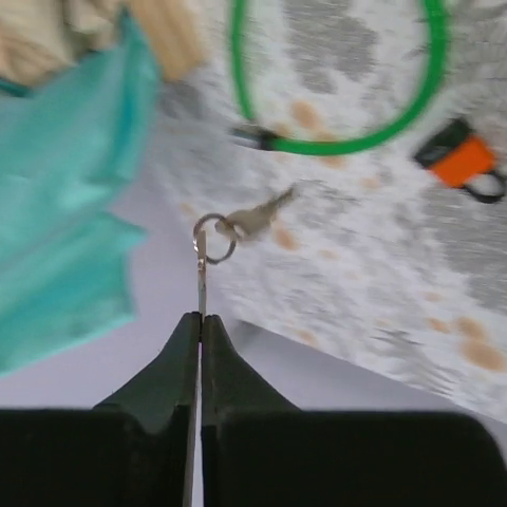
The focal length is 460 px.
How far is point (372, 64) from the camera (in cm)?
35.2
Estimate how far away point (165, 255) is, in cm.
81.1
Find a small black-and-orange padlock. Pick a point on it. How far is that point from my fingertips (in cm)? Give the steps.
Where the fingertips would meet: pixel (202, 315), depth ≈ 14.9 cm
Small black-and-orange padlock: pixel (454, 155), depth ≈ 32.9 cm
Forward = object depth - fingertip depth = 32.9 - 14.9 = 18.0 cm
Right of the fingertips ≈ 18.1 cm
Down from the fingertips ≈ -9.4 cm
Total distance = √(forward² + right² + down²) = √(18.0² + 18.1² + (-9.4)²) = 27.2 cm
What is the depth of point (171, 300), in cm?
83.5
